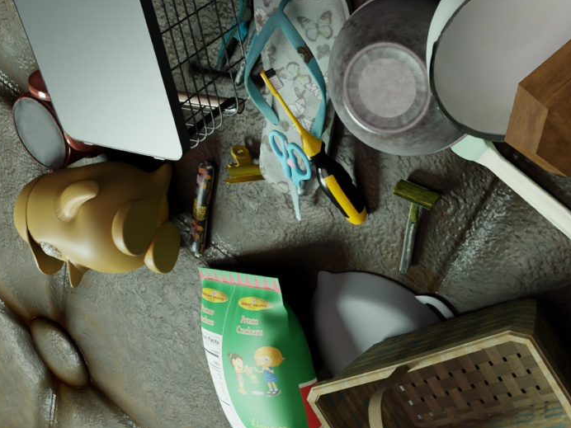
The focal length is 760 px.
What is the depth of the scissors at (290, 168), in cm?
76.9
